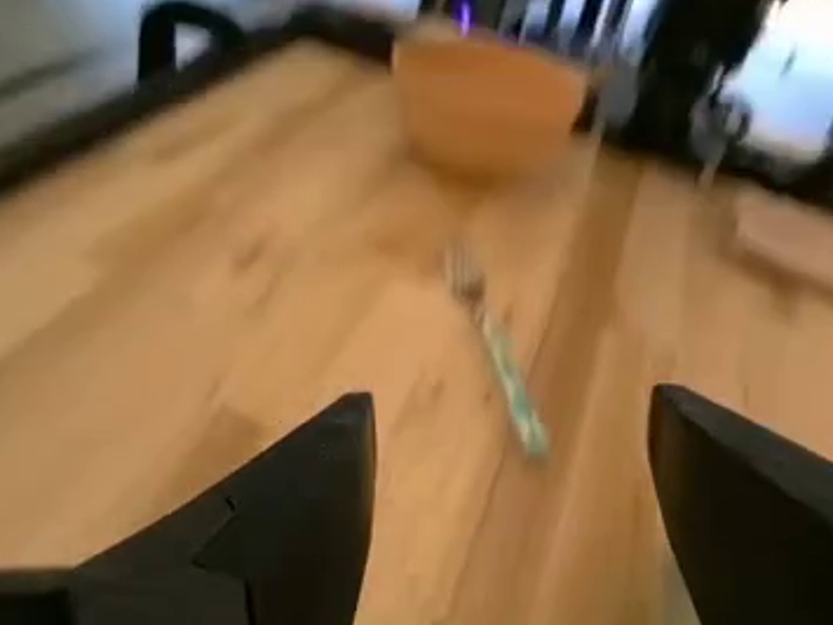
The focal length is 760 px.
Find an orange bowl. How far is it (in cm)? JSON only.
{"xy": [491, 85], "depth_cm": 63.3}
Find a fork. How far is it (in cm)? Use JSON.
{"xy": [465, 278], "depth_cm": 48.1}
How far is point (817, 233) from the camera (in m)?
0.618
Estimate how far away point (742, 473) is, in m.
0.079
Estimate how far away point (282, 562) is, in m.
0.064
